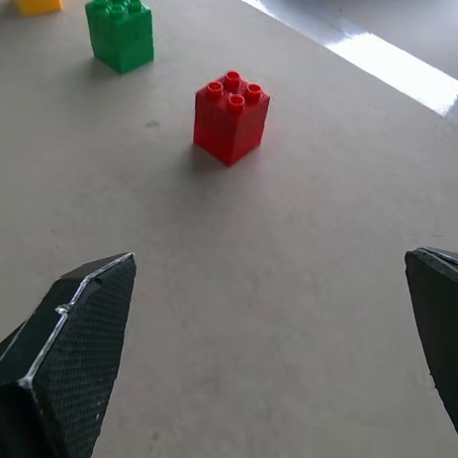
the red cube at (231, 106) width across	4.4 cm
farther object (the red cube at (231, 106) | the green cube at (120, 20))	the green cube
